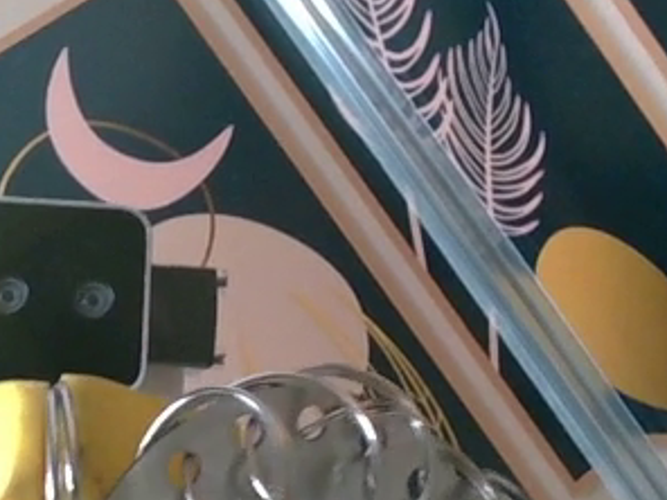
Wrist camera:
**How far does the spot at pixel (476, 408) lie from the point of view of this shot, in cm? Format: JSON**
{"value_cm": 82.4}

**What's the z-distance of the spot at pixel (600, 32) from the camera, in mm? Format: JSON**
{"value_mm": 616}

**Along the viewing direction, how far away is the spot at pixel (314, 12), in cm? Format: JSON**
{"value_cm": 82.3}

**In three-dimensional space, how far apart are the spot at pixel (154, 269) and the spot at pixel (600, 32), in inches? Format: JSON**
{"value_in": 19.2}

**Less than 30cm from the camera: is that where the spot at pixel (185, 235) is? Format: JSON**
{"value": false}

